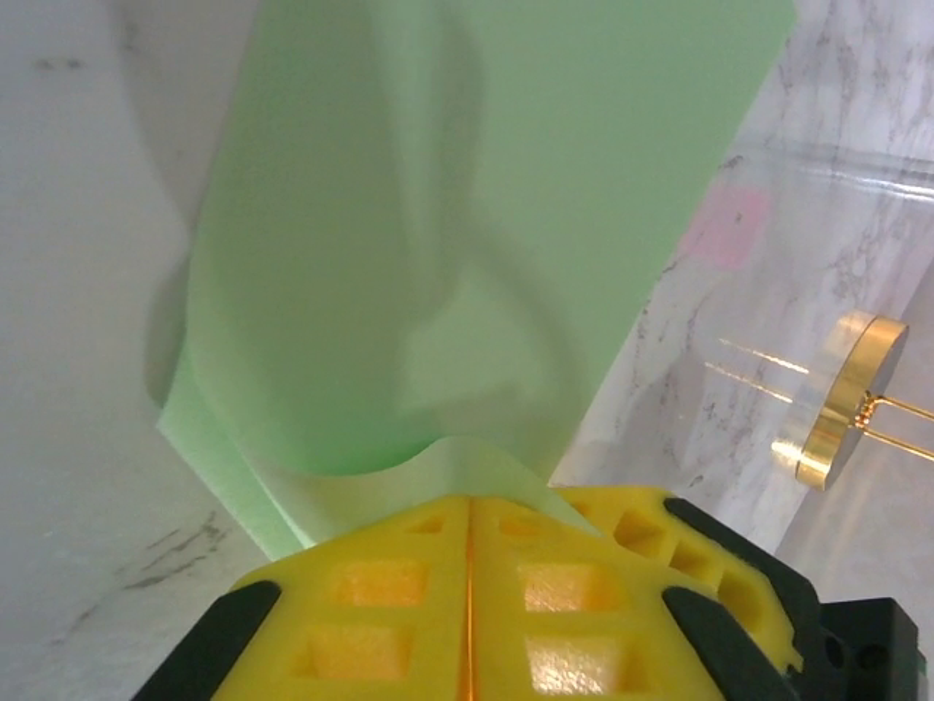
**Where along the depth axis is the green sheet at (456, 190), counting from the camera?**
8.7 cm

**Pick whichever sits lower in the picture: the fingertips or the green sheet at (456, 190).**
the fingertips

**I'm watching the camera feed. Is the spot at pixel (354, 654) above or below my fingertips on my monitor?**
below

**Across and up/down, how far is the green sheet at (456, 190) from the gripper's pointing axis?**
left by 0.3 cm, then up by 5.1 cm

